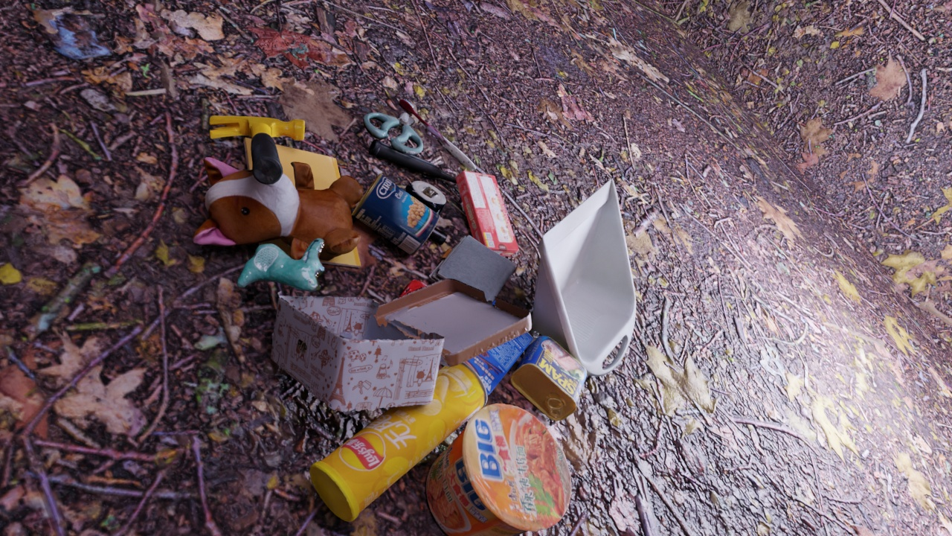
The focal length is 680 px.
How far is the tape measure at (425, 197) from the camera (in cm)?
109.5
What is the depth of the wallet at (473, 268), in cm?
106.2
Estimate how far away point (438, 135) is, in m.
1.25
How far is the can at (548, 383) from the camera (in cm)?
101.3
